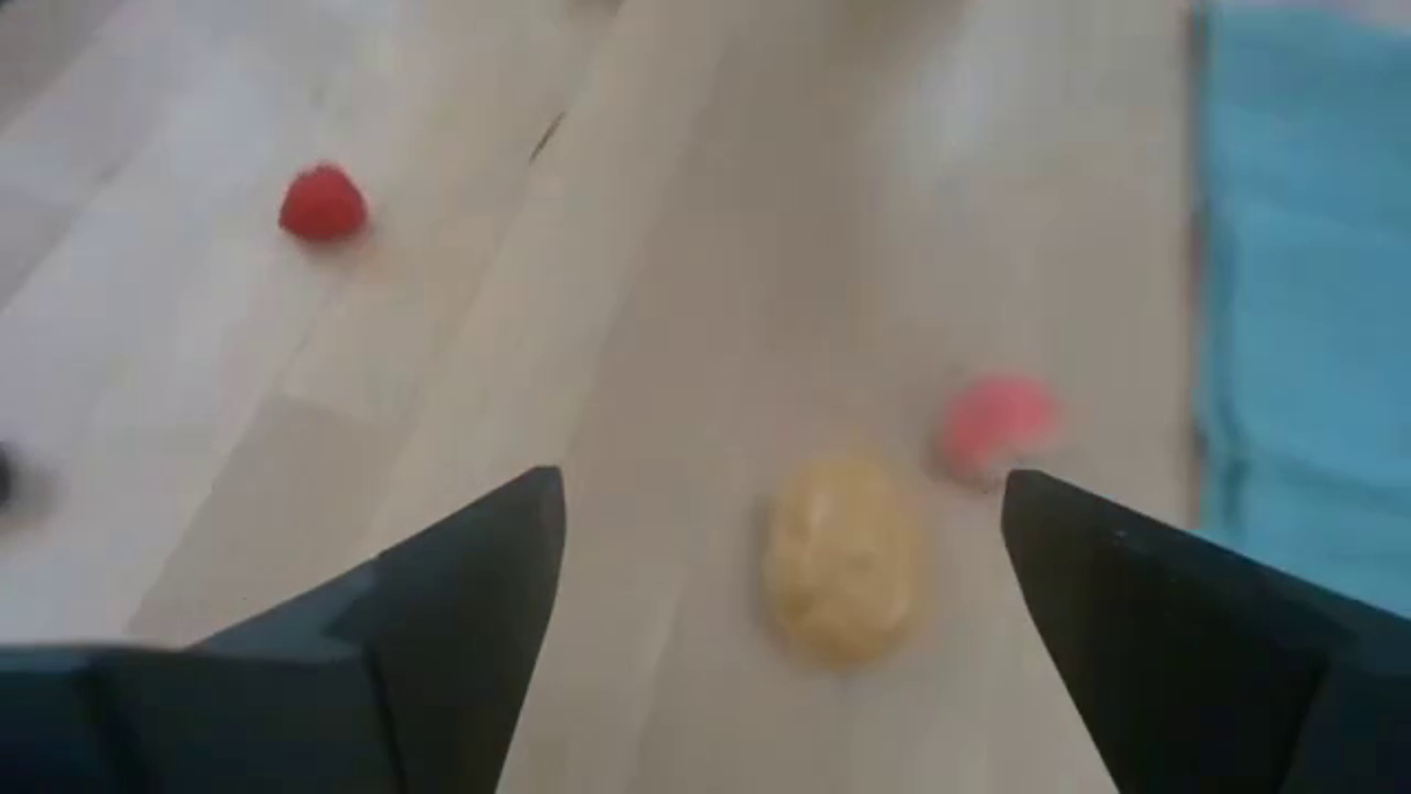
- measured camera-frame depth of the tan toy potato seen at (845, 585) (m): 0.18
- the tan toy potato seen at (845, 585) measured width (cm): 4
